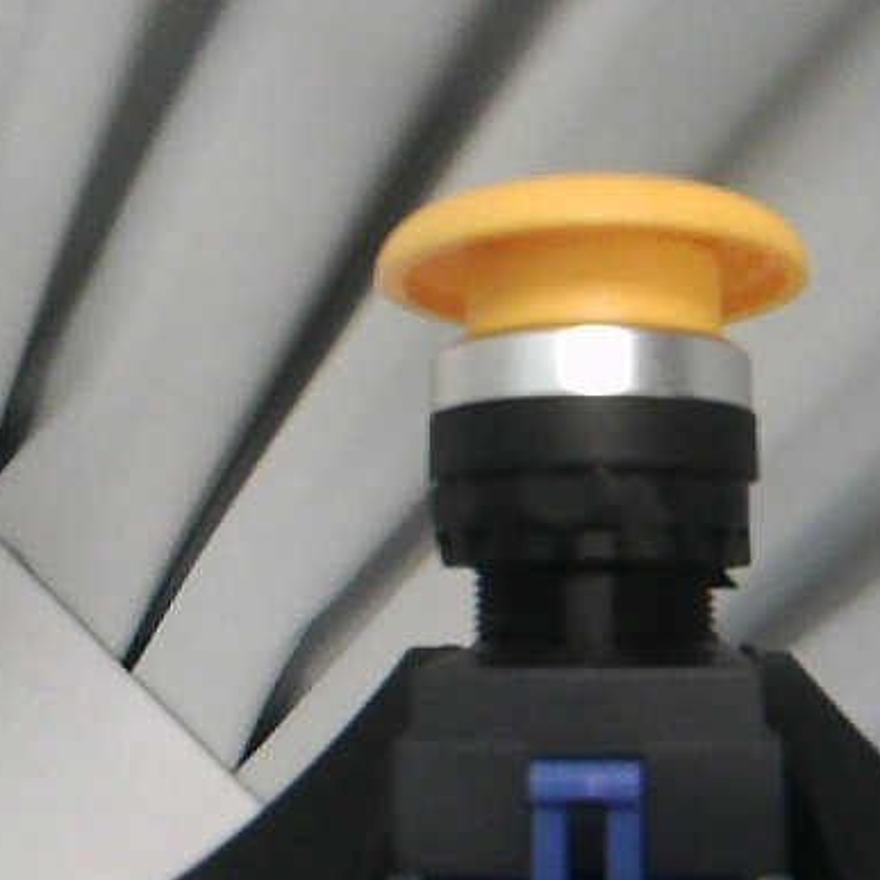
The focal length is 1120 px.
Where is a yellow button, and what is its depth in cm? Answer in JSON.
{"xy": [665, 253], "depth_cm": 10.1}
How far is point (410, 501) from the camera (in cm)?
48.0
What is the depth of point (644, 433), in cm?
9.5
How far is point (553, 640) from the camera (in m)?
0.10
